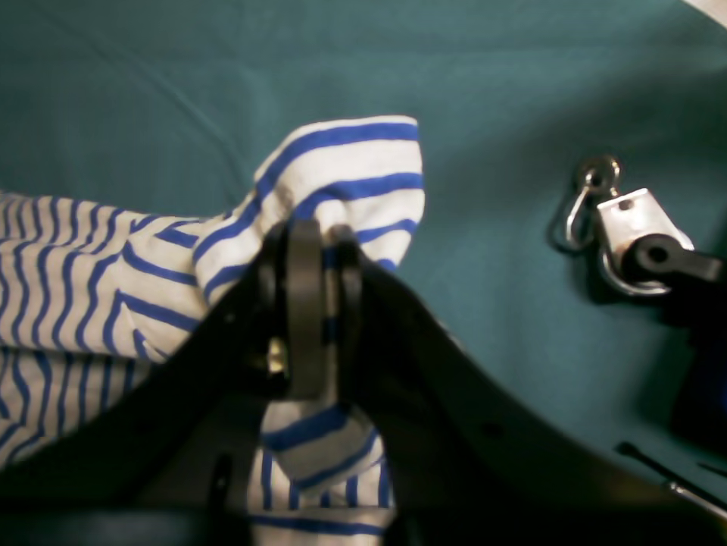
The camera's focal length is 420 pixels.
> I need the actual distance from the point at [626, 421] to the point at [700, 494], not the on-screen one.
Going straight from the point at [626, 421] to the point at [700, 494] covers 4.2 centimetres.
> Camera distance of the point at [700, 494]?
The point at [700, 494] has a depth from the camera of 20.1 centimetres.
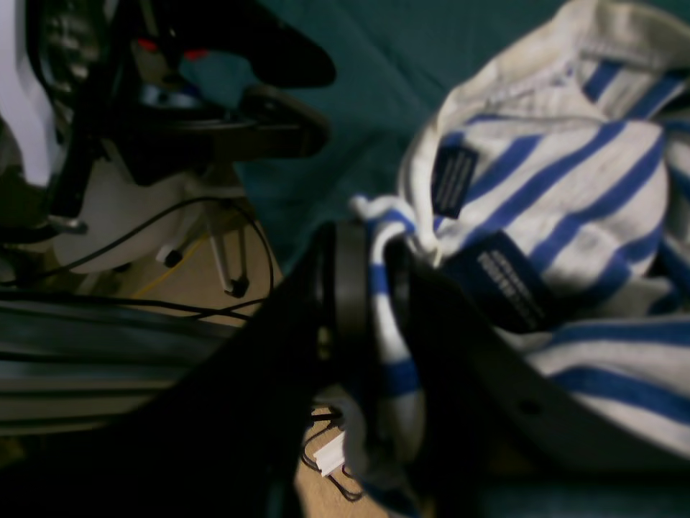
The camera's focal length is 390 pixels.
> I need the actual distance from the point at [479, 52] to the point at [482, 29], not the on-screen one.
Going straight from the point at [479, 52] to the point at [482, 29] covers 1.9 centimetres.
> Camera distance of the point at [489, 347]?
The point at [489, 347] has a depth from the camera of 6.7 centimetres.
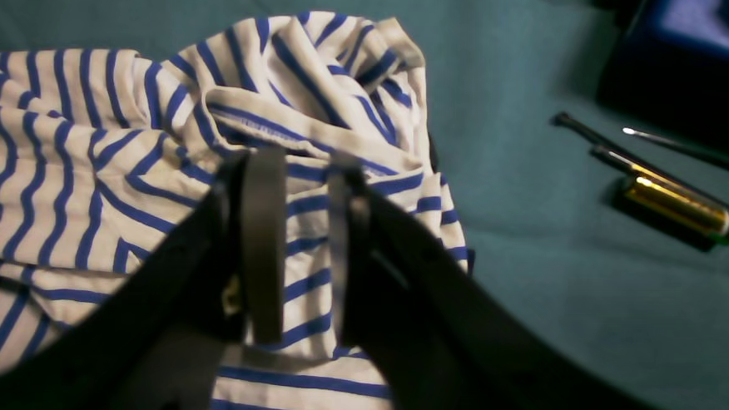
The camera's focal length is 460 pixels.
> I need the actual distance from the point at [692, 399] to the point at [80, 197], not the on-screen one.
Going straight from the point at [692, 399] to the point at [80, 197] covers 31.2 centimetres.
> Camera distance of the point at [80, 197]?
The point at [80, 197] has a depth from the camera of 21.5 centimetres.
